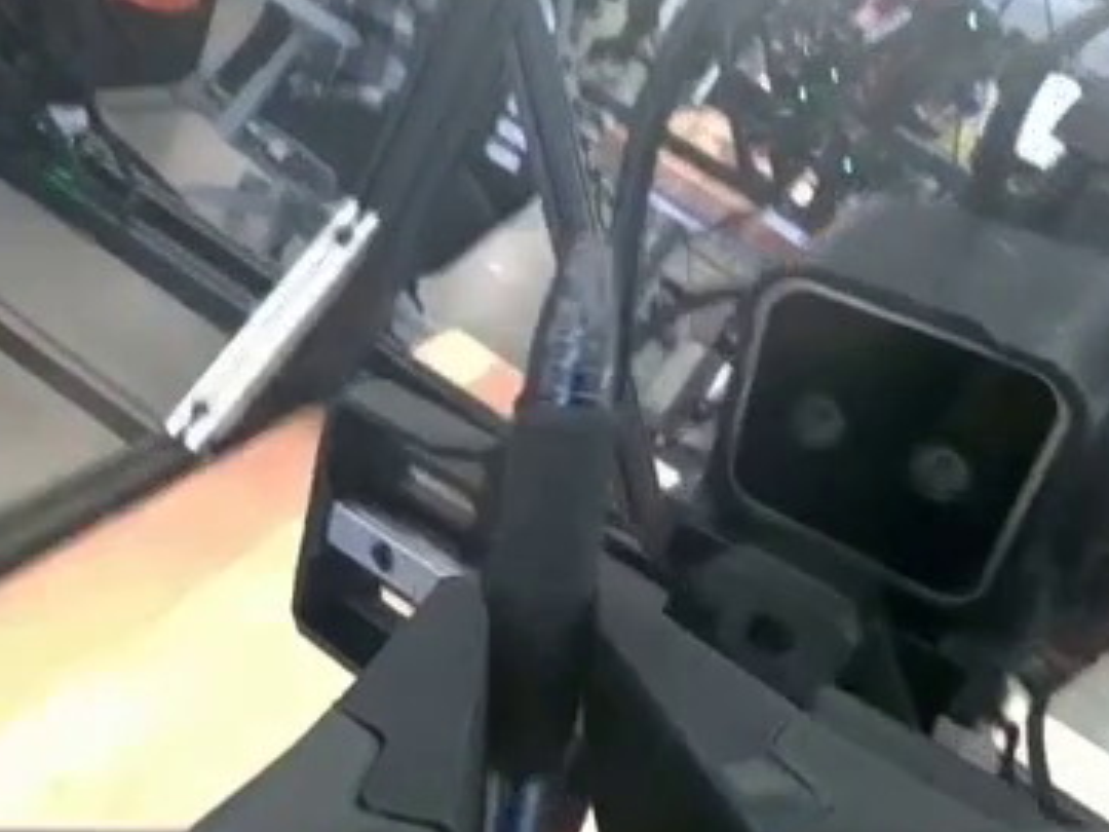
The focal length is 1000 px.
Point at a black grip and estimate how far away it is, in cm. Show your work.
Pixel: (552, 488)
Endpoints: (515, 778), (562, 408)
Size in the image = sqrt((562 - 515)**2 + (778 - 408)**2) = 373 px
Real size ~ 3.9 cm
Distance from the camera = focal length * real size / size in the image = 1000 * 3.9 / 373 = 10.5 cm
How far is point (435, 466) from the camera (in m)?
0.20
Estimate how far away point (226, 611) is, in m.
0.41
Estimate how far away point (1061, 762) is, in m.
0.60
